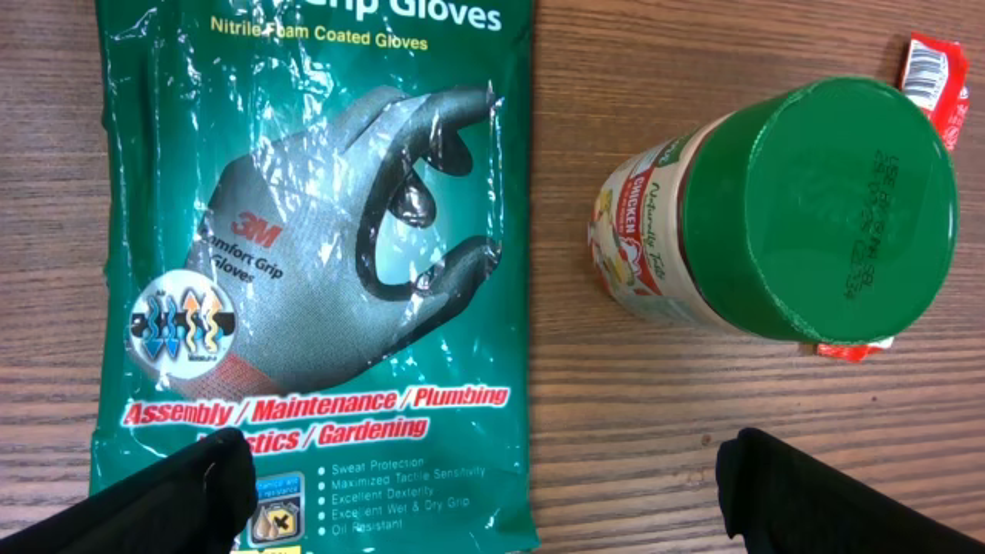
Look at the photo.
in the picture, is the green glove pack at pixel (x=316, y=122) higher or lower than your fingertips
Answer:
higher
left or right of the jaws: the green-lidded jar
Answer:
right
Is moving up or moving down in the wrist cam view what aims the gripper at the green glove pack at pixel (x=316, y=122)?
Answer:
up
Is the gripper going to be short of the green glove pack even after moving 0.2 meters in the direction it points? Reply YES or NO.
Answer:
NO
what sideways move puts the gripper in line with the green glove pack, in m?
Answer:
0.055 meters to the left
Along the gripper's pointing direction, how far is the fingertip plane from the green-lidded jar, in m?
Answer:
about 0.039 meters
